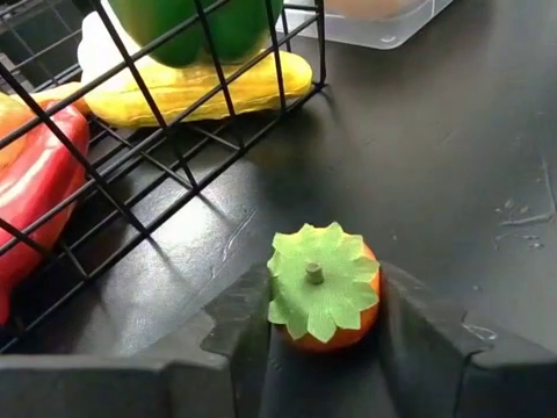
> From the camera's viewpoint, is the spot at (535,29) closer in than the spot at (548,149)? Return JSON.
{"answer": false}
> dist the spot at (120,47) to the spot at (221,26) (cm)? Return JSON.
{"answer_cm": 4.6}
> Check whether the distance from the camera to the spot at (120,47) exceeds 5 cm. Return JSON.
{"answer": true}
